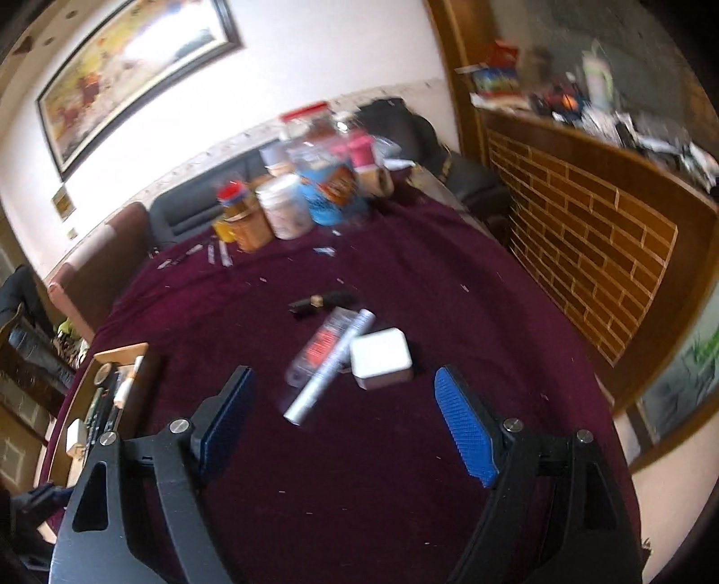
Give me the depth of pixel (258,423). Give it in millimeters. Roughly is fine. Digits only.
248
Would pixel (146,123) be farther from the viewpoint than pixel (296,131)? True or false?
true
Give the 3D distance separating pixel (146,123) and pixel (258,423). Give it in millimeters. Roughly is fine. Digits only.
2048
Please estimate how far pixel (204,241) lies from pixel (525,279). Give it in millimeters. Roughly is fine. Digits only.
731
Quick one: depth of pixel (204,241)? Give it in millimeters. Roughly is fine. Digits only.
679
